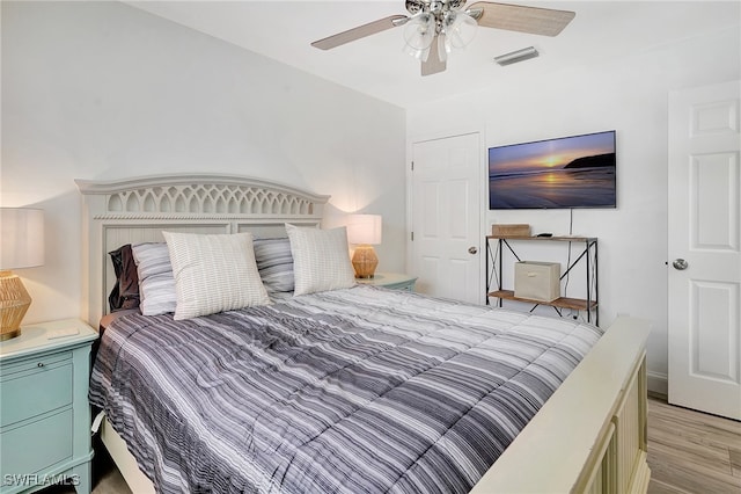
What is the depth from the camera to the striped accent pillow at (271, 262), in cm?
248.2
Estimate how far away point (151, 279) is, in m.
1.95
